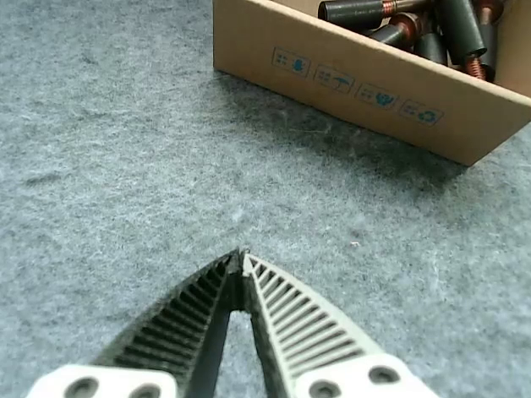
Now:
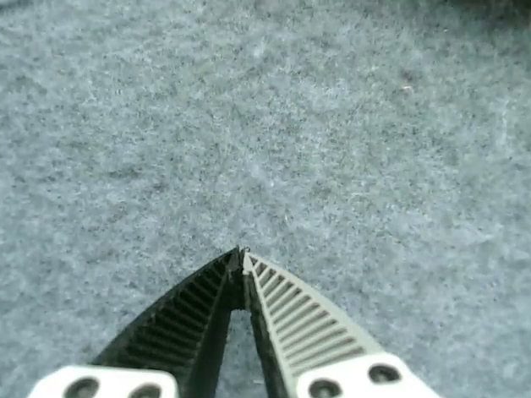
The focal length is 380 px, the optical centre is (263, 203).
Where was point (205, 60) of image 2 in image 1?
[194, 221]
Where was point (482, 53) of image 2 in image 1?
[410, 216]
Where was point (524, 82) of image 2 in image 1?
[447, 238]
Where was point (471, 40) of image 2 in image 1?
[401, 206]
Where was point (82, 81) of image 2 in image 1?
[92, 238]
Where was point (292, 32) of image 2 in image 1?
[263, 201]
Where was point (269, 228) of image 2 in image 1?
[244, 366]
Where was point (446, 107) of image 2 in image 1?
[387, 258]
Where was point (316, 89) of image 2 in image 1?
[283, 244]
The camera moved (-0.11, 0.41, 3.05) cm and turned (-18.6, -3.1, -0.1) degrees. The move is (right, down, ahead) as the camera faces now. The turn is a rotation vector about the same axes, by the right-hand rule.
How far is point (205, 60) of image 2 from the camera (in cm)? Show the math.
Match in image 1: (194, 221)
Lens distortion: small
Without the rotation = (194, 221) rotated by (18.6, 3.1, 0.1) degrees = (213, 95)
Shift in y = 95 - 60 = 35 px
Pixels from centre = 95 - 203 = -108 px
Depth = (focal length · move down - pixels from centre · move ahead) / shift = (380 · 0.41 - (-108) · 3.05) / 35 = (155.8 - (-329.4)) / 35 = 485.2 / 35 = 13.9 cm
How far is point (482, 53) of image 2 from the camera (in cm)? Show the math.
Match in image 1: (410, 216)
Lens distortion: small
Without the rotation = (410, 216) rotated by (18.6, 3.1, 0.1) degrees = (441, 88)
Shift in x = 441 - 482 = -41 px
Pixels from centre = 441 - 263 = 178 px
Depth = (focal length · move right - pixels from centre · move ahead) / shift = (380 · (-0.11) - 178 · 3.05) / (-41) = (-41.8 - 542.9) / (-41) = -584.7 / (-41) = 14.3 cm
